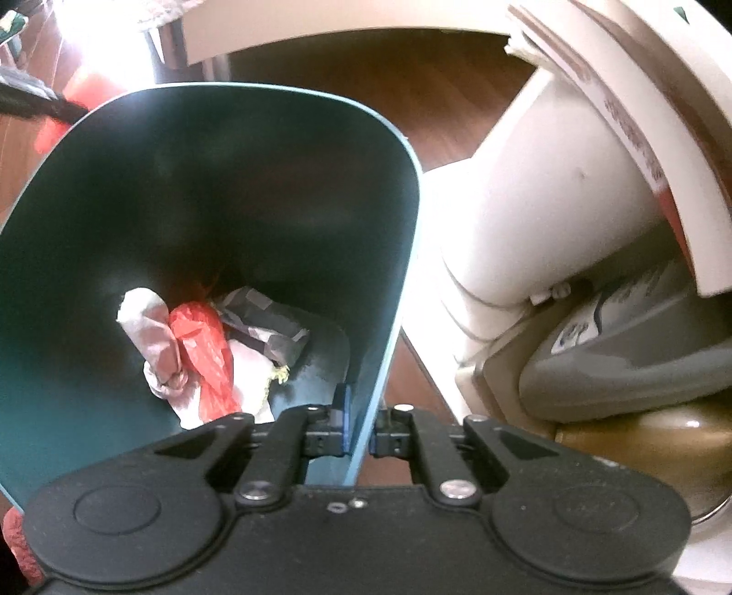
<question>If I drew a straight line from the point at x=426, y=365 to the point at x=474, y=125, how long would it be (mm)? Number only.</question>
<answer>506</answer>
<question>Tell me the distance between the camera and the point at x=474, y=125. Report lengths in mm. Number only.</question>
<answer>588</answer>
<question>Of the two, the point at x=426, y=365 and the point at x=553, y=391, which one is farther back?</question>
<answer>point at x=426, y=365</answer>
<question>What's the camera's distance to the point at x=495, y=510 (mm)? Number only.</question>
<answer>48</answer>
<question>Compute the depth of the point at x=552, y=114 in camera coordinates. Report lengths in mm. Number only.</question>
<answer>220</answer>
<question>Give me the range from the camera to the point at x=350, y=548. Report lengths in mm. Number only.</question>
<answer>41</answer>
